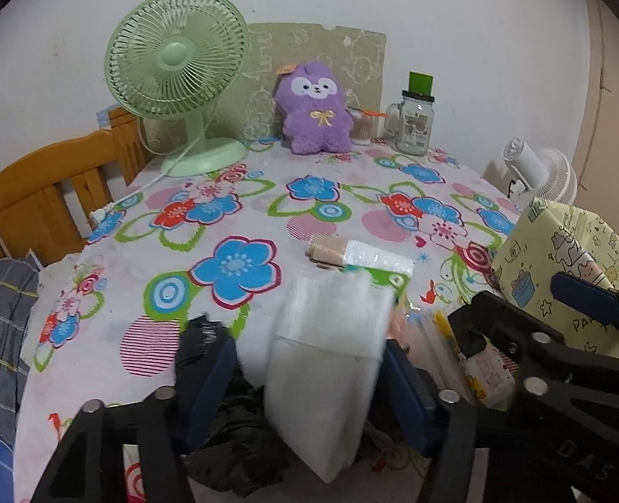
Q: The black bag @ x=232, y=437 or the spot at x=273, y=323, farther from camera?
Options: the spot at x=273, y=323 | the black bag @ x=232, y=437
A: the spot at x=273, y=323
Q: Does the spot at x=442, y=63 fall at a range of less than 1000 mm from the camera?
Options: Yes | No
A: Yes
Q: Could you figure out which of the white pack @ x=324, y=359 and the desk @ x=346, y=210 is farther away?
Options: the white pack | the desk
A: the desk
Q: Can you tell how far the spot at x=147, y=207 is from the camera?
Options: 332 mm | 755 mm | 1137 mm | 501 mm
A: 332 mm
Q: Find the real distance, not the image one, between the white pack @ x=324, y=359 and the spot at x=208, y=175.
Options: 397 mm | 203 mm
A: 397 mm
Q: 200 mm — is the spot at x=170, y=200 closer than that to the camera?
Options: Yes | No
A: No
Q: How far apart are the black bag @ x=232, y=437 and the desk @ x=346, y=210 in real space, point to point?
Options: 192 mm | 274 mm | 135 mm
A: 274 mm
Q: Is the spot at x=208, y=175 located more distant from the camera compared to the spot at x=395, y=213?
Options: Yes | No
A: Yes
